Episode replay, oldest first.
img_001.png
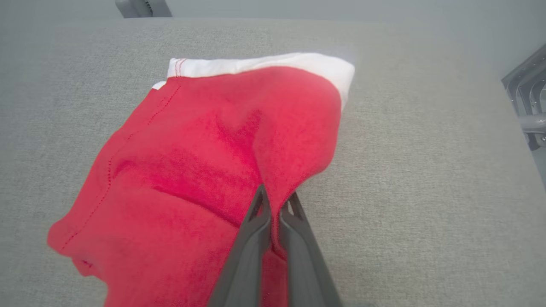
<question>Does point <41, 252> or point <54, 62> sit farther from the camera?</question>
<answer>Point <54, 62>.</answer>
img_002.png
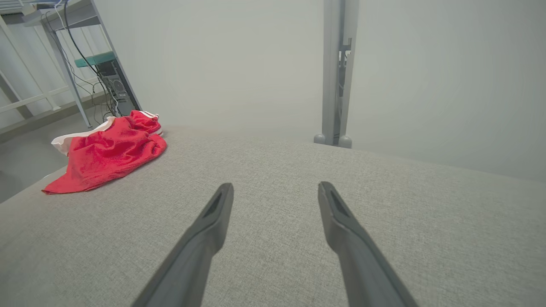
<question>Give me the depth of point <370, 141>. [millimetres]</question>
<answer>Roughly 624 millimetres.</answer>
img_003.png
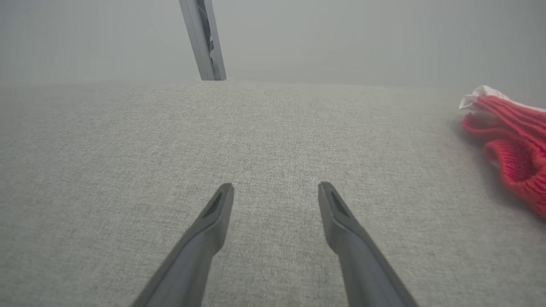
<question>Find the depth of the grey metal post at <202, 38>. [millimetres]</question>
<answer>That's 529 millimetres.</answer>
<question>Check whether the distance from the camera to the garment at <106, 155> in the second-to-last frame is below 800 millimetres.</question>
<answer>Yes</answer>
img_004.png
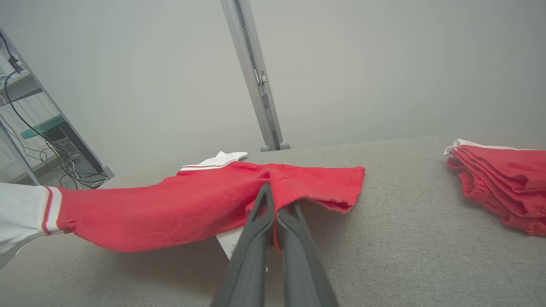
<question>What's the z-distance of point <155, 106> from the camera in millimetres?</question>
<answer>The camera is 836 millimetres from point <155, 106>.</answer>
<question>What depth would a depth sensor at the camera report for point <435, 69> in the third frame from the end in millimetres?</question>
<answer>The depth is 452 millimetres.</answer>
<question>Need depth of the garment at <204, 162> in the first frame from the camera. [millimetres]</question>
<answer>Approximately 135 millimetres.</answer>
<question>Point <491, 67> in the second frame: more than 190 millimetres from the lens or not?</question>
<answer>Yes</answer>
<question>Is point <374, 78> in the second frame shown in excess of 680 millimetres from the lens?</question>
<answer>No</answer>
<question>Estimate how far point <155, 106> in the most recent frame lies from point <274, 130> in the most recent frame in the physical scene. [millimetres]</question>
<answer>I'd say 488 millimetres.</answer>
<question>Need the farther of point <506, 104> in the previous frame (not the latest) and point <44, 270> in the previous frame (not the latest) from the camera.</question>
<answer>Point <506, 104> in the previous frame (not the latest).</answer>
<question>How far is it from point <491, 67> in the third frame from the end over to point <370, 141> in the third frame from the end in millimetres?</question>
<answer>roughly 297 millimetres</answer>
